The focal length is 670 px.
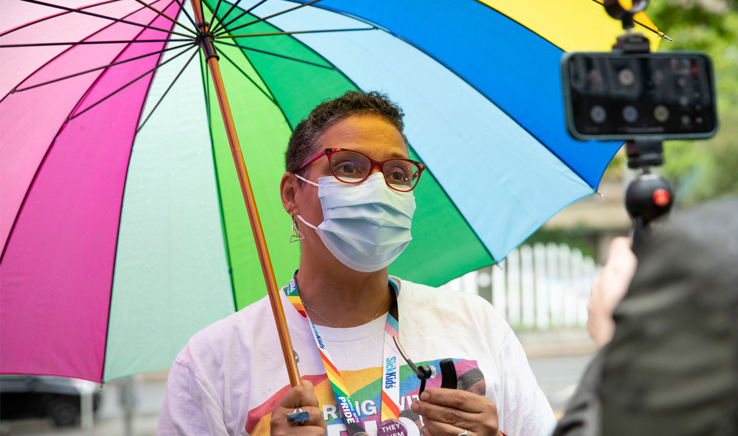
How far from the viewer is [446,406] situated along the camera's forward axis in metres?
2.02

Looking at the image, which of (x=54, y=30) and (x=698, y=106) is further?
(x=54, y=30)

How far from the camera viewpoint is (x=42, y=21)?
8.36 feet

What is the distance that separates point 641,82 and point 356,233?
133 cm

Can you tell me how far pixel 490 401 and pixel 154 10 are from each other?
5.83 ft

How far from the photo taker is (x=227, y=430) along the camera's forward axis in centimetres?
226

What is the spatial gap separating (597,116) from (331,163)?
53.7 inches

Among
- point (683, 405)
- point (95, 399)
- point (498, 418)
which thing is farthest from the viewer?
point (95, 399)

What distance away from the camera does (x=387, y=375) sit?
228 centimetres

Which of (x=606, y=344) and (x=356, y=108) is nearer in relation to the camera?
(x=606, y=344)

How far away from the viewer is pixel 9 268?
9.10ft

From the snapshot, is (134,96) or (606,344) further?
(134,96)

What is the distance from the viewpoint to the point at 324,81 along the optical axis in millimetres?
2945

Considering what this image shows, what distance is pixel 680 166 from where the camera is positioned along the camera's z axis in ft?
60.2

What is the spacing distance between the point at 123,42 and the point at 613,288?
2.13 meters

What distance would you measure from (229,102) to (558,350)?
567 inches

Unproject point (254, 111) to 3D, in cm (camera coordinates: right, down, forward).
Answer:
(-51, -47, 296)

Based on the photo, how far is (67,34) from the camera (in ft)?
8.48

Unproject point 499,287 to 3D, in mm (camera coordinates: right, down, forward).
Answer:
(3177, 1691, 16234)

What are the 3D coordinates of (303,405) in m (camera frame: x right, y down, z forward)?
(-0.20, 0.55, 1.97)

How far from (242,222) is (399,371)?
43.8 inches

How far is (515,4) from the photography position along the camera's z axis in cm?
271

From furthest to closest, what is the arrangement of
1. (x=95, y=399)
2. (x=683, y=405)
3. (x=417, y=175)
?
1. (x=95, y=399)
2. (x=417, y=175)
3. (x=683, y=405)
